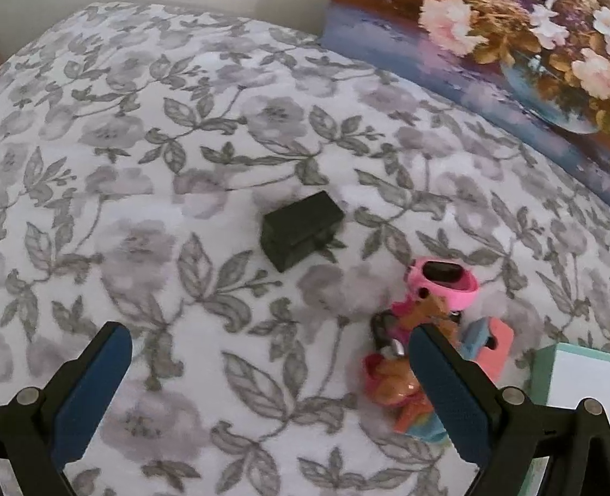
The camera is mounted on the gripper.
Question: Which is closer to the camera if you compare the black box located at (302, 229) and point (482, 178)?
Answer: black box located at (302, 229)

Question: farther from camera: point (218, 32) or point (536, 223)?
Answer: point (218, 32)

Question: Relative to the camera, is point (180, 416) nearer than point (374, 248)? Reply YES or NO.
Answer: YES

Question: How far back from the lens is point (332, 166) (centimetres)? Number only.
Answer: 29.2

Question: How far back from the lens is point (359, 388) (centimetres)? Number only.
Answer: 21.2

